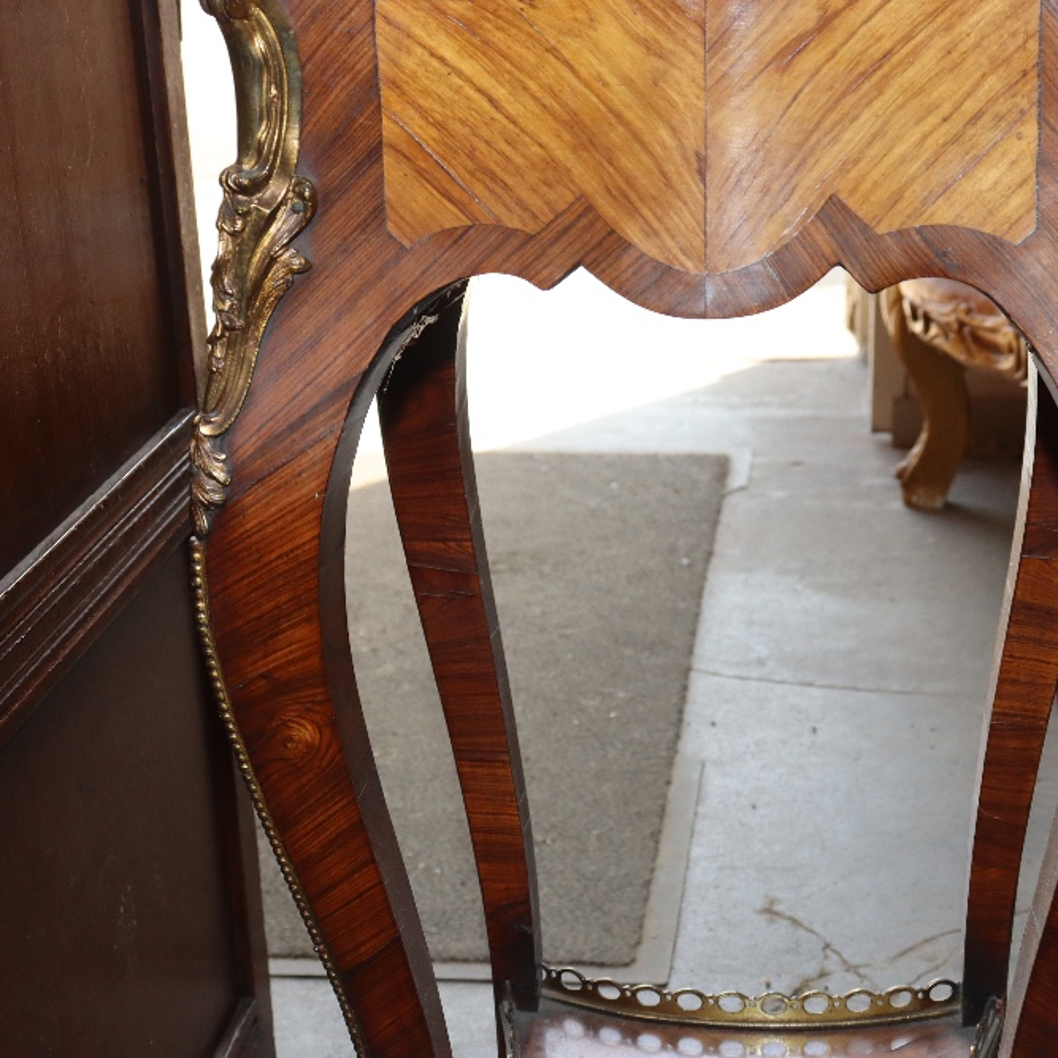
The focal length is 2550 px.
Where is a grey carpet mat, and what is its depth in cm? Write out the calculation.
Location: (565, 686)
Edges: (465, 957), (608, 457)
Size in pixels = √((608 - 465)² + (957 - 457)²) = 520 px
Physical size ≈ 65.0 cm
Distance from the camera = focal length × physical size / size in pixels = 2550 × 65.0 / 520 = 318.8 cm
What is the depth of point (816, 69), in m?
1.578
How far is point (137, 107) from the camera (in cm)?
190.6
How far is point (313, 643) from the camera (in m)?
1.655
